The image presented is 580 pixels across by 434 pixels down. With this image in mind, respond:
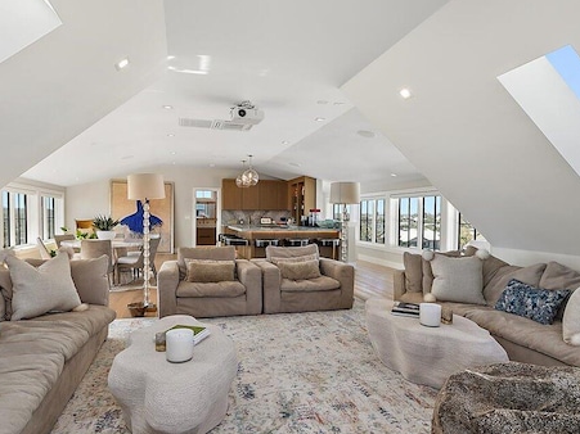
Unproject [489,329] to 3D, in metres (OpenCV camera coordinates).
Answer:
(1.65, 0.94, 3.32)

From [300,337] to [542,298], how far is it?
2.14 m

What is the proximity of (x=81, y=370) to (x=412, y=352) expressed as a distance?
93.9 inches

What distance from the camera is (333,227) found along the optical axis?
819cm

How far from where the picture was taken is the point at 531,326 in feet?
10.3

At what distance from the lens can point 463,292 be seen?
397 cm

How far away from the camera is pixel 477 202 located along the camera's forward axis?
4453 mm

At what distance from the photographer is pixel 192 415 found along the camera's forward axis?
192 centimetres

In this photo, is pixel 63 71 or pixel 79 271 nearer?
pixel 63 71

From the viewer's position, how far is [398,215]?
367 inches

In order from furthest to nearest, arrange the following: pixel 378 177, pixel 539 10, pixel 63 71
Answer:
pixel 378 177 → pixel 63 71 → pixel 539 10

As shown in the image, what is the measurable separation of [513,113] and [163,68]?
125 inches

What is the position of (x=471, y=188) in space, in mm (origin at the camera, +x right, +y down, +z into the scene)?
(1934, -306, 4299)

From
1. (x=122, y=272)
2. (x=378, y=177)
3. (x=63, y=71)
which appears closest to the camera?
(x=63, y=71)

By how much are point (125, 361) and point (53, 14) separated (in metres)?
2.04

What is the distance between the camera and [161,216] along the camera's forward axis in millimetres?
11032

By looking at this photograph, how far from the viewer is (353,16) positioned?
2.84 metres

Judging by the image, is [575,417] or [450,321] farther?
[450,321]

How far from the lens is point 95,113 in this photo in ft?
13.1

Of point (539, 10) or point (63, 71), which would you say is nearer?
point (539, 10)

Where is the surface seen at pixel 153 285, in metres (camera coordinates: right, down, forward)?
(-2.27, 1.15, 6.48)

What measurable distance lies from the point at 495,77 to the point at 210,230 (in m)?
10.7

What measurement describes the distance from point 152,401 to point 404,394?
5.62 ft
